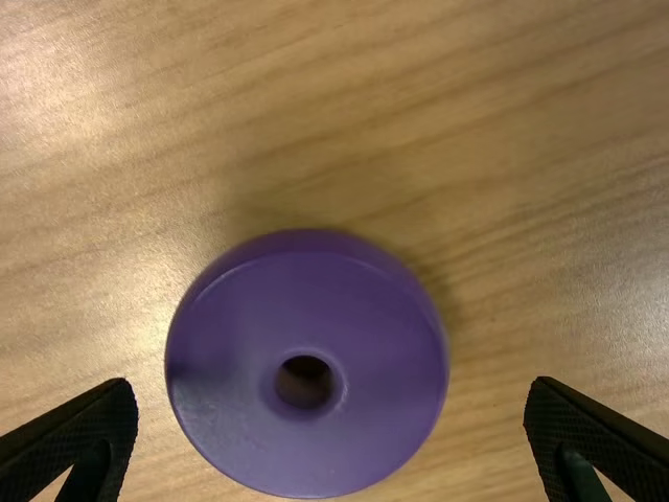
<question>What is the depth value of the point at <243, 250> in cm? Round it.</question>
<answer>10</answer>
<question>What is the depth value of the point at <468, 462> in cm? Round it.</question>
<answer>14</answer>
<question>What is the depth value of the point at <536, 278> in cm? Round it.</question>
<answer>12</answer>
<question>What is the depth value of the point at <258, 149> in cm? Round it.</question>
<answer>11</answer>
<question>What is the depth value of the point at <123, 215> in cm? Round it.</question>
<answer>12</answer>
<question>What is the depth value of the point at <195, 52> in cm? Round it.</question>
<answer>11</answer>
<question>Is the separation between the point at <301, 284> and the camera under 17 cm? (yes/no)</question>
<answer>yes</answer>
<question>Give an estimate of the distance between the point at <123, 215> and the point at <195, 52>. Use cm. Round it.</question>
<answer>5</answer>
